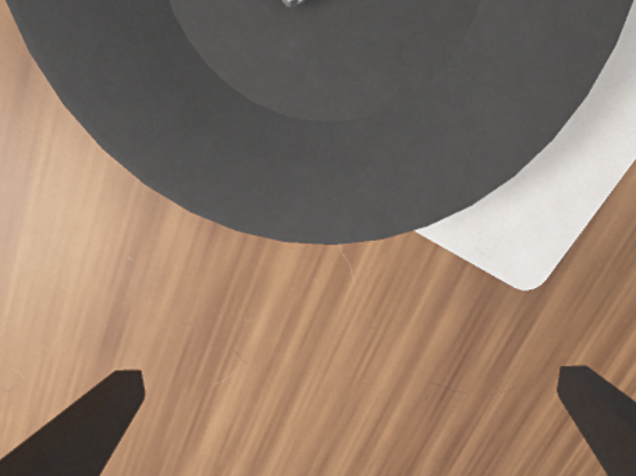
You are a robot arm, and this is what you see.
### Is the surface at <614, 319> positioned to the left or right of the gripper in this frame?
right

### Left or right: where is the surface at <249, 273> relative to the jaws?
left

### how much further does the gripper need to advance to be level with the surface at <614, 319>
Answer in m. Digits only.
0.073

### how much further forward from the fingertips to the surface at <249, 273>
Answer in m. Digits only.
0.067

